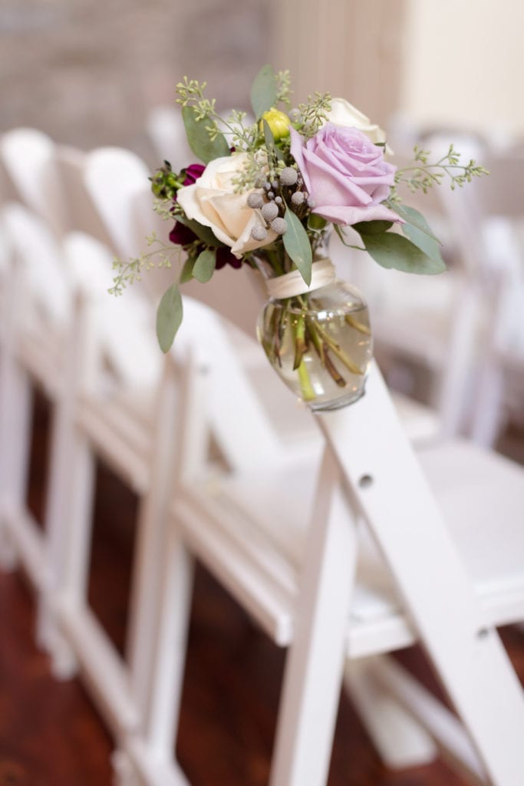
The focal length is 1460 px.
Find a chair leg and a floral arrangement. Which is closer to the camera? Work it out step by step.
Chair leg: at (170, 648), depth ≈ 156.1 cm
Floral arrangement: at (286, 197), depth ≈ 102.6 cm
Comparison: 102.6 < 156.1
Closer: floral arrangement
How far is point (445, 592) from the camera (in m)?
1.228
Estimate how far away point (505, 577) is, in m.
1.281
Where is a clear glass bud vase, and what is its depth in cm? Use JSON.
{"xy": [320, 345], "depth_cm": 108.2}
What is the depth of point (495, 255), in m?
2.207
